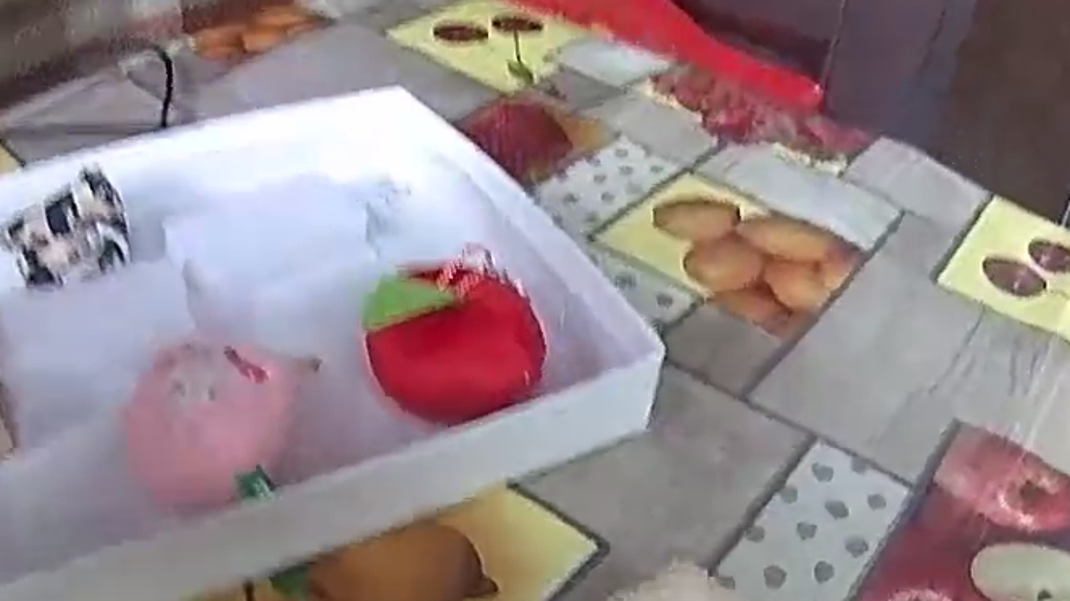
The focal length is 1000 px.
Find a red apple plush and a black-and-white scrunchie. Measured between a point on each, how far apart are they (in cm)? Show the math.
Red apple plush: pixel (456, 347), depth ≈ 35.9 cm
Black-and-white scrunchie: pixel (70, 226), depth ≈ 38.6 cm
Difference in the image plane ≈ 20.0 cm
Depth difference = 38.6 - 35.9 = 2.7 cm
Distance = sqrt(difference in the image plane^2 + depth difference^2) = sqrt(20.0^2 + 2.7^2) = 20.2 cm
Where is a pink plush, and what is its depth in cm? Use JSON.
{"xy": [215, 411], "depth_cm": 31.1}
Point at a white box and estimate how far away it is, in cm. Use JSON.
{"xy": [321, 501], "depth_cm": 30.9}
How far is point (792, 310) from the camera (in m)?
0.49
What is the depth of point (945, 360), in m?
0.48
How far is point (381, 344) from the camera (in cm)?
35.8
